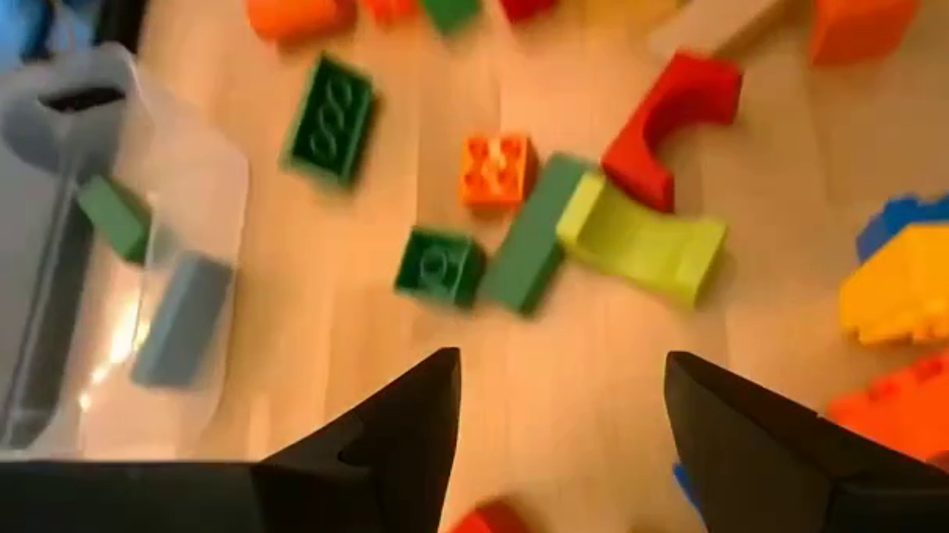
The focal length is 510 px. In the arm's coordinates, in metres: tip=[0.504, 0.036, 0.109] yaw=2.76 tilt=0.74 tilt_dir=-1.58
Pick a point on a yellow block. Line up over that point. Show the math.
Yellow block: pixel (923, 294)
Where the gripper would land: (615, 414)
Offset right in the picture ≈ 0.092 m
Offset up in the picture ≈ 0.024 m
Picture right, in the arm's axes = (cos(yaw), sin(yaw)) = (cos(2.76), sin(2.76)) = (-0.928, 0.372)
Picture up, in the arm's axes = (-sin(yaw), cos(yaw)) = (-0.372, -0.928)
Move = offset right × picture right + offset up × picture up = 0.092 × (-0.928, 0.372) + 0.024 × (-0.372, -0.928) = (-0.094, 0.012) m
Goal = tip + move = (0.504, 0.036) + (-0.094, 0.012) = (0.410, 0.048) m
Length of the move = √((-0.094)² + 0.012²) = 0.095 m
Lined up already (within 0.02 m)? 0.095 ≥ 0.02, so no
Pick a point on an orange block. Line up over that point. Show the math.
Orange block: pixel (860, 30)
Where the gripper would land: (615, 414)
Offset right in the picture ≈ 0.111 m
Offset up in the picture ≈ 0.145 m
Picture right, in the arm's axes = (cos(yaw), sin(yaw)) = (cos(2.76), sin(2.76)) = (-0.928, 0.372)
Picture up, in the arm's axes = (-sin(yaw), cos(yaw)) = (-0.372, -0.928)
Move = offset right × picture right + offset up × picture up = 0.111 × (-0.928, 0.372) + 0.145 × (-0.372, -0.928) = (-0.157, -0.093) m
Goal = tip + move = (0.504, 0.036) + (-0.157, -0.093) = (0.347, -0.057) m
Length of the move = √((-0.157)² + (-0.093)²) = 0.182 m
Lined up already (within 0.02 m)? 0.182 ≥ 0.02, so no
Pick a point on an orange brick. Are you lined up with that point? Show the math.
Orange brick: pixel (926, 411)
Where the gripper would land: (615, 414)
Offset right in the picture ≈ 0.097 m
Offset up in the picture ≈ -0.004 m
Picture right, in the arm's axes = (cos(yaw), sin(yaw)) = (cos(2.76), sin(2.76)) = (-0.928, 0.372)
Picture up, in the arm's axes = (-sin(yaw), cos(yaw)) = (-0.372, -0.928)
Move = offset right × picture right + offset up × picture up = 0.097 × (-0.928, 0.372) + (-0.004) × (-0.372, -0.928) = (-0.089, 0.040) m
Goal = tip + move = (0.504, 0.036) + (-0.089, 0.040) = (0.415, 0.076) m
Length of the move = √((-0.089)² + 0.040²) = 0.098 m
Lined up (within 0.02 m)? 0.098 ≥ 0.02, so no
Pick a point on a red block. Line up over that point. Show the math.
Red block: pixel (693, 96)
Where the gripper would land: (615, 414)
Offset right in the picture ≈ 0.046 m
Offset up in the picture ≈ 0.128 m
Picture right, in the arm's axes = (cos(yaw), sin(yaw)) = (cos(2.76), sin(2.76)) = (-0.928, 0.372)
Picture up, in the arm's axes = (-sin(yaw), cos(yaw)) = (-0.372, -0.928)
Move = offset right × picture right + offset up × picture up = 0.046 × (-0.928, 0.372) + 0.128 × (-0.372, -0.928) = (-0.090, -0.102) m
Goal = tip + move = (0.504, 0.036) + (-0.090, -0.102) = (0.414, -0.066) m
Length of the move = √((-0.090)² + (-0.102)²) = 0.136 m
Lined up already (within 0.02 m)? 0.136 ≥ 0.02, so no
